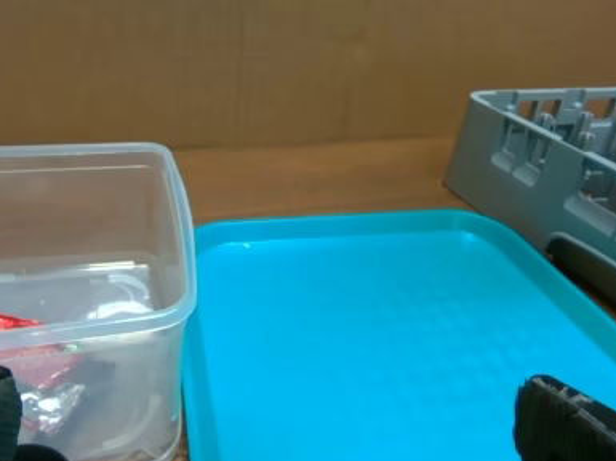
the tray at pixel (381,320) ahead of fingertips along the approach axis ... 0.228 m.
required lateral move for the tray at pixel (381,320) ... Right.
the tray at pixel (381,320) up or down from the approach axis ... Down.
